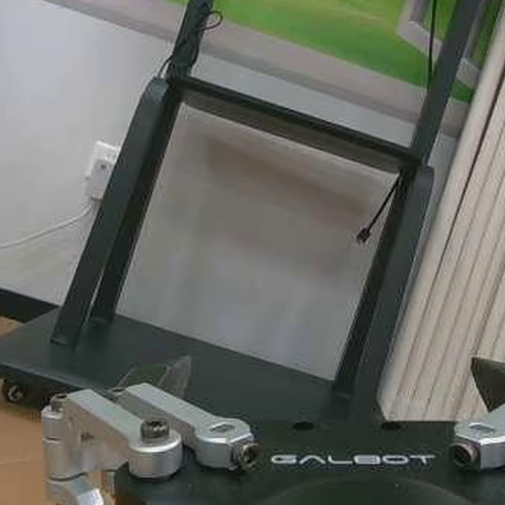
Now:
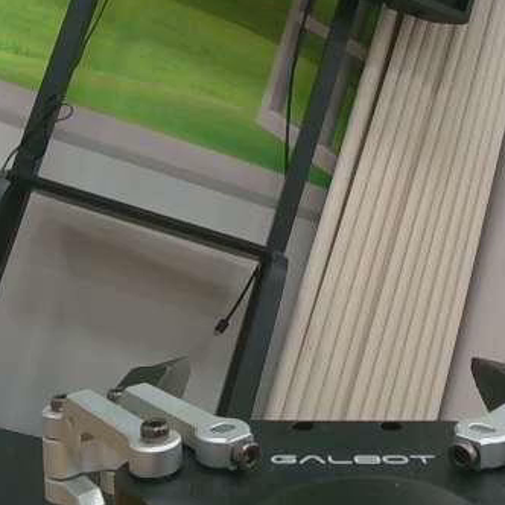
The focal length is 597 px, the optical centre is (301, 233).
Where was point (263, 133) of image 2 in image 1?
[405, 45]
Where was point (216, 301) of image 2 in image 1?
[358, 212]
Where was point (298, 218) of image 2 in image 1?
[441, 133]
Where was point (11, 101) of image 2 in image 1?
[160, 15]
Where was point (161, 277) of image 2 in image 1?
[301, 190]
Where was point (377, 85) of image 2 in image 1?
out of view
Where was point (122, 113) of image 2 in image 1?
[264, 25]
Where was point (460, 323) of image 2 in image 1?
out of view
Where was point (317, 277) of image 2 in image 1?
[459, 191]
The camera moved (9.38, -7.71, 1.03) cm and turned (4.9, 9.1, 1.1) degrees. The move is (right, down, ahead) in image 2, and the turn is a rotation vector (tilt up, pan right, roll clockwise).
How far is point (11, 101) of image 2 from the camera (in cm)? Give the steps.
Same point in image 1: (160, 15)
Lens distortion: small
Without the rotation = (160, 15) rotated by (-4.9, -9.1, -1.1) degrees = (57, 65)
Disparity in x = 57 - 11 = 46 px
Pixels from centre = 57 - 301 = -244 px
Depth = (focal length × move right - pixels from centre × move ahead) / disparity = (597 × 9.38 - (-244) × 1.03) / 46 = (5599.86 - (-251.32)) / 46 = 5851.18 / 46 = 127.2 cm
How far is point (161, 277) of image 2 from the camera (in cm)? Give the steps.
Same point in image 1: (301, 190)
Lens distortion: small
Without the rotation = (301, 190) rotated by (-4.9, -9.1, -1.1) degrees = (205, 242)
Disparity in x = 205 - 161 = 44 px
Pixels from centre = 205 - 301 = -96 px
Depth = (focal length × move right - pixels from centre × move ahead) / disparity = (597 × 9.38 - (-96) × 1.03) / 44 = (5599.86 - (-98.88)) / 44 = 5698.74 / 44 = 129.5 cm
